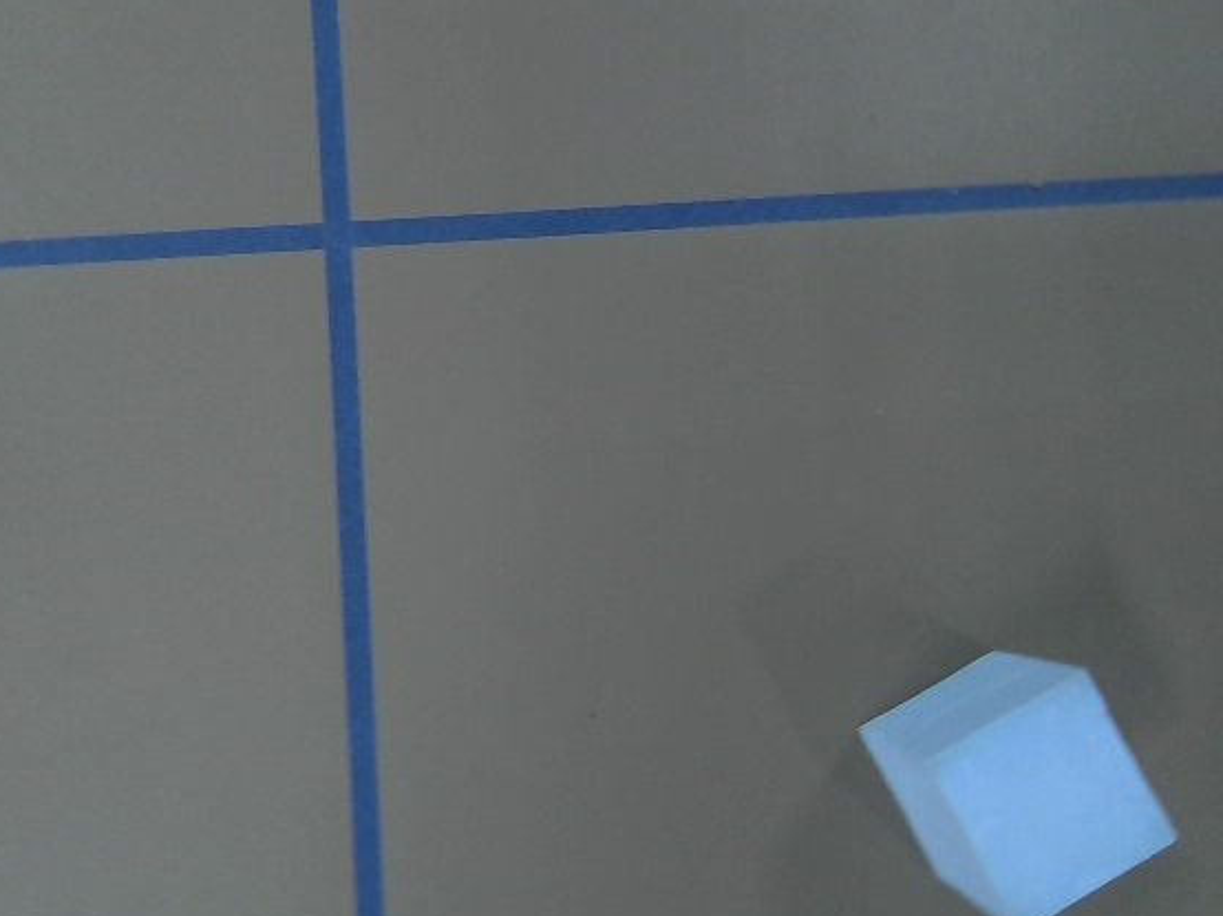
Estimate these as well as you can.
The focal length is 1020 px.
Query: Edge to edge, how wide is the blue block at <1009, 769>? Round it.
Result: I'd put it at 0.08 meters.
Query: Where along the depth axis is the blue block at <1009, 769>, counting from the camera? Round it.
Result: It's roughly 0.32 meters from the lens.
